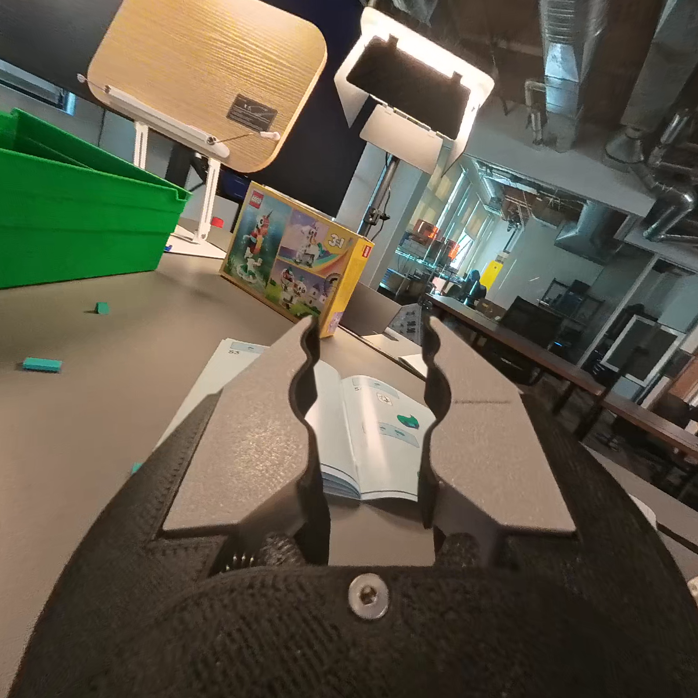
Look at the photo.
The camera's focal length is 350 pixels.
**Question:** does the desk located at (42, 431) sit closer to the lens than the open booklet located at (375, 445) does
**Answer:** Yes

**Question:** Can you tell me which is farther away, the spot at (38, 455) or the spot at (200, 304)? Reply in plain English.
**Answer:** The spot at (200, 304) is more distant.

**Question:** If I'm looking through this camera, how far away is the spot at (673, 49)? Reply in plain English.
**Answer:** Estimated at 2241 millimeters.

